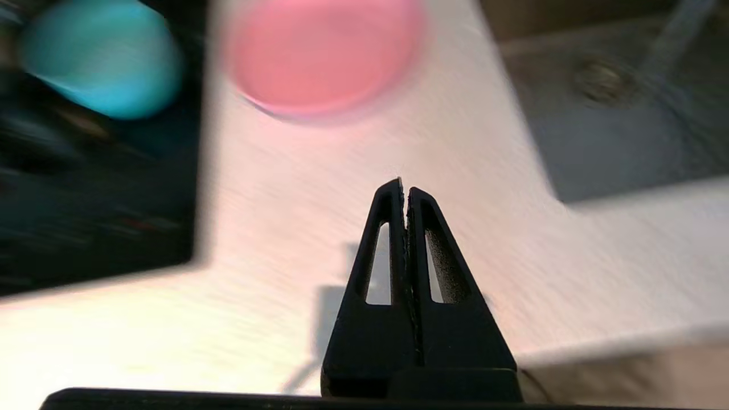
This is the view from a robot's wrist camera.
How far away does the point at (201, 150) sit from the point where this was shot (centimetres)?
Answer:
I'd estimate 34.8 cm.
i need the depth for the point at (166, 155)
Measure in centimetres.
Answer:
It's about 35.0 cm away.
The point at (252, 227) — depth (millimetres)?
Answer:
It's about 310 mm away.
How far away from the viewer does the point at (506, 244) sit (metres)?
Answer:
The camera is 0.283 m from the point at (506, 244).
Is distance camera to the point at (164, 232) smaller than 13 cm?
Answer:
no
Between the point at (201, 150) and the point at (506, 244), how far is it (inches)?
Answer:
11.1 in or so.
